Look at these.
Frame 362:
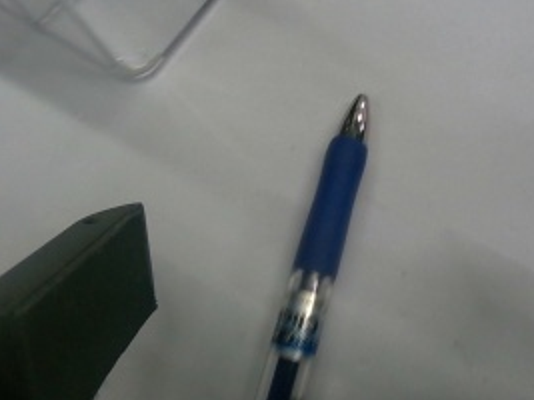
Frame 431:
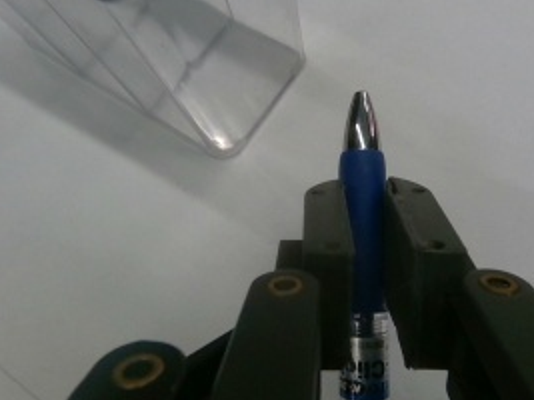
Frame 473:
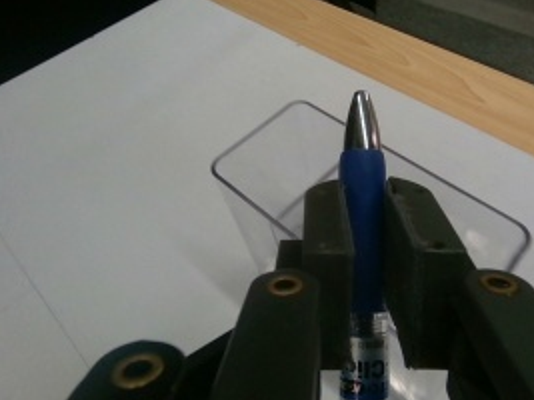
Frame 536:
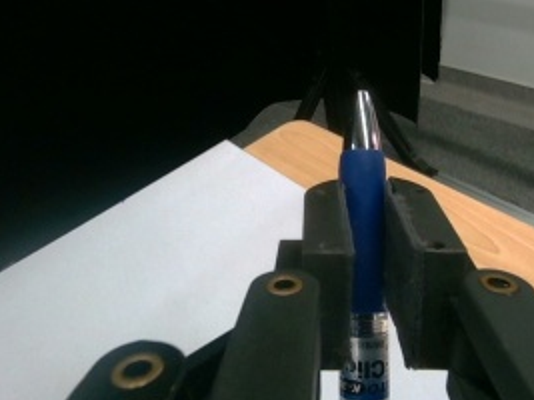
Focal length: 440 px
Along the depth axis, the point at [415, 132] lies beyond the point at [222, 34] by 44.3 centimetres.
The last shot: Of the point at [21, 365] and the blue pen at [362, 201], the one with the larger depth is the point at [21, 365].
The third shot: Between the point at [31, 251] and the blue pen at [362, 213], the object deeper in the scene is the point at [31, 251].
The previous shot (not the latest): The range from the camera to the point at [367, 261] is 9.3 centimetres.
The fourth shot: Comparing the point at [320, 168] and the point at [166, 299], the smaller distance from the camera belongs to the point at [166, 299].
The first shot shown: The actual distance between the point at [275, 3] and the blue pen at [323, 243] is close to 8.6 centimetres.
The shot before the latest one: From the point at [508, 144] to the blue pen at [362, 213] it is 26.4 centimetres.
